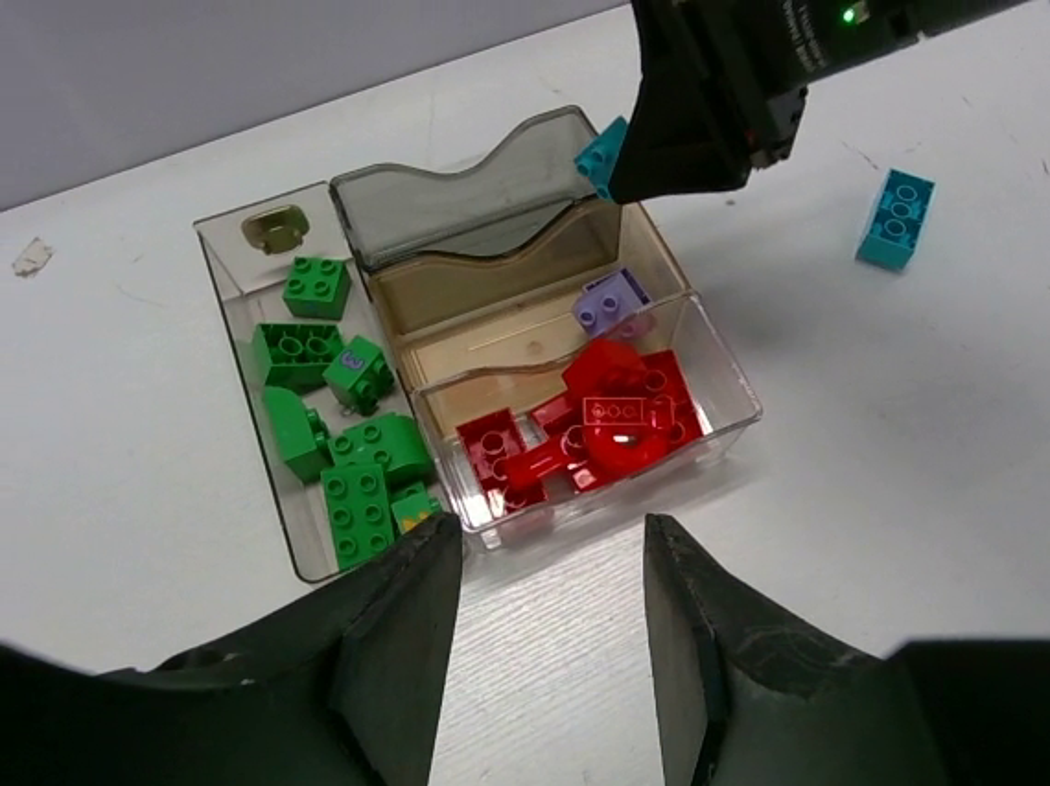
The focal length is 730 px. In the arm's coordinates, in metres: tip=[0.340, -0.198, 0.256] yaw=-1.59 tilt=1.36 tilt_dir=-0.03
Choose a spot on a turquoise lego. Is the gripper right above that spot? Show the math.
Turquoise lego: pixel (903, 207)
Spot straight below the gripper: (552, 700)
Gap right in the picture ≈ 0.225 m
Gap up in the picture ≈ 0.305 m
Picture right, in the arm's axes = (cos(yaw), sin(yaw)) = (cos(-1.59), sin(-1.59)) = (-0.019, -1.000)
Picture up, in the arm's axes = (-sin(yaw), cos(yaw)) = (1.000, -0.019)
Move = gap right · picture right + gap up · picture up = 0.225 · (-0.019, -1.000) + 0.305 · (1.000, -0.019) = (0.301, -0.231) m
Target = tip + move = (0.340, -0.198) + (0.301, -0.231) = (0.641, -0.429) m
Length of the move = √(0.301² + (-0.231)²) = 0.379 m
Lined up (within 0.02 m)? 0.379 ≥ 0.02, so no
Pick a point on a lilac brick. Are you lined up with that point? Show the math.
Lilac brick: pixel (616, 295)
Spot straight below the gripper: (552, 700)
Gap right in the picture ≈ 0.032 m
Gap up in the picture ≈ 0.210 m
Picture right, in the arm's axes = (cos(yaw), sin(yaw)) = (cos(-1.59), sin(-1.59)) = (-0.019, -1.000)
Picture up, in the arm's axes = (-sin(yaw), cos(yaw)) = (1.000, -0.019)
Move = gap right · picture right + gap up · picture up = 0.032 · (-0.019, -1.000) + 0.210 · (1.000, -0.019) = (0.209, -0.036) m
Target = tip + move = (0.340, -0.198) + (0.209, -0.036) = (0.549, -0.234) m
Length of the move = √(0.209² + (-0.036)²) = 0.212 m
Lined up (within 0.02 m)? 0.212 ≥ 0.02, so no
